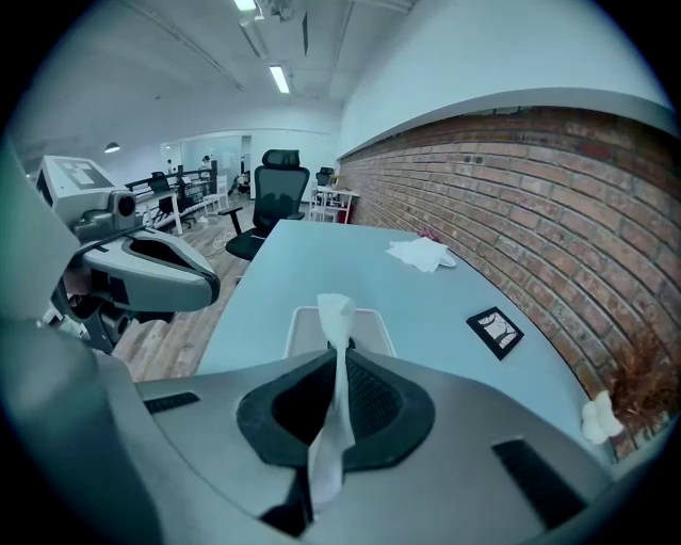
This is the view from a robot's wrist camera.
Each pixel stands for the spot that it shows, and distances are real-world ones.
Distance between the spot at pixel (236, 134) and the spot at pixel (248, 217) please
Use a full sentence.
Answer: The estimated distance from the spot at pixel (248, 217) to the spot at pixel (236, 134) is 295 cm.
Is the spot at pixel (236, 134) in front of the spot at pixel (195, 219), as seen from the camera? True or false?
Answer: False.
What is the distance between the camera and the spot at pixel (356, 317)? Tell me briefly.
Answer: The depth of the spot at pixel (356, 317) is 21 cm.
